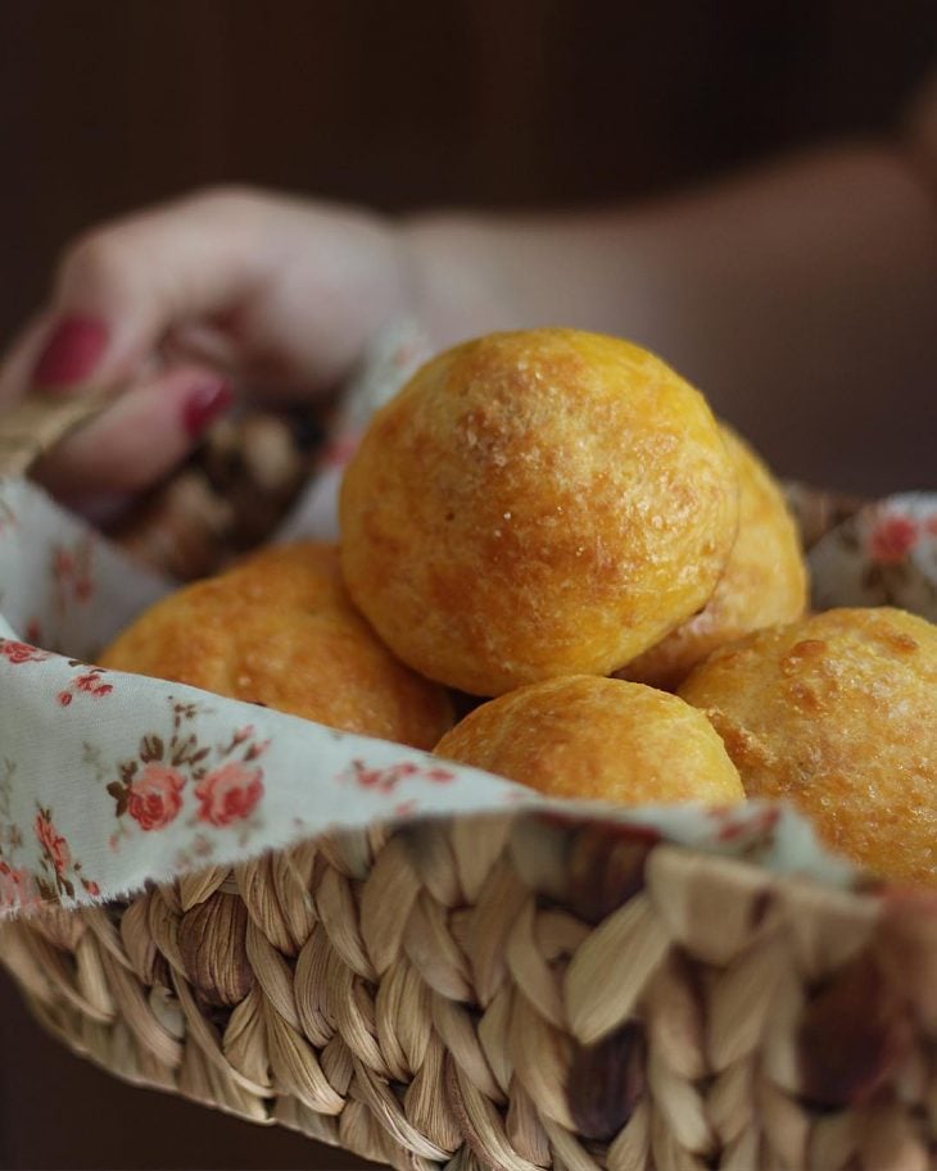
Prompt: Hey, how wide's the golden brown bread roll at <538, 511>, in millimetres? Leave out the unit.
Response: 72

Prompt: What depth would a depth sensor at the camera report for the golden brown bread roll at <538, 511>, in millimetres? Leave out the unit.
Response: 341

